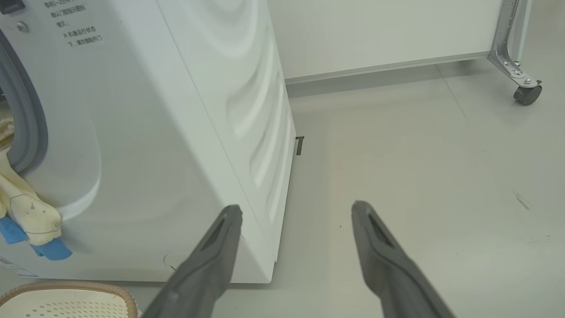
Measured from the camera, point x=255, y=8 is 47.7 cm away.
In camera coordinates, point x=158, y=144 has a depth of 26.9 cm.
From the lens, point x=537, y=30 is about 94.2 cm away.
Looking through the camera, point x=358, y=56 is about 77.7 cm away.
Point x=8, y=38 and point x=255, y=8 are 33.6 cm apart.
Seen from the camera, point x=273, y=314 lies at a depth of 44.6 cm.
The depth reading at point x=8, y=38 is 23.9 cm.
